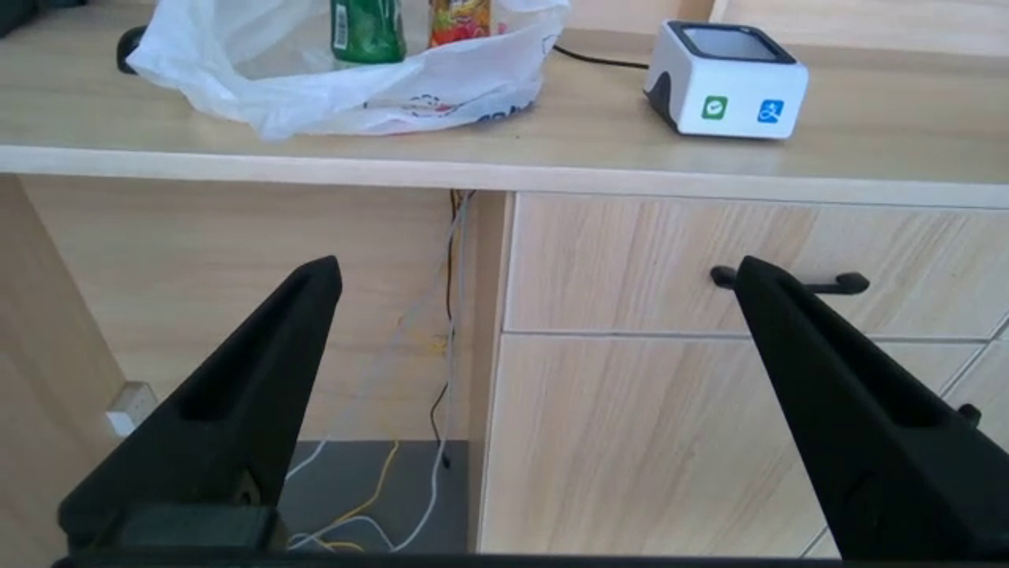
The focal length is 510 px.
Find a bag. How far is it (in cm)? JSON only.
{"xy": [316, 95], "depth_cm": 30.1}
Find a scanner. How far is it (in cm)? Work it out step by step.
Location: (729, 79)
Opposite edges: (646, 74), (808, 88)
Span in the image = √((808 - 646)² + (88 - 74)²) = 163 px
True span ≈ 13.2 cm
Distance from the camera = focal length × true span / span in the image = 510 × 13.2 / 163 = 41.3 cm
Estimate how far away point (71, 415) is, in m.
0.961
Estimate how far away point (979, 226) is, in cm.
40.2
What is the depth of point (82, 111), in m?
0.385
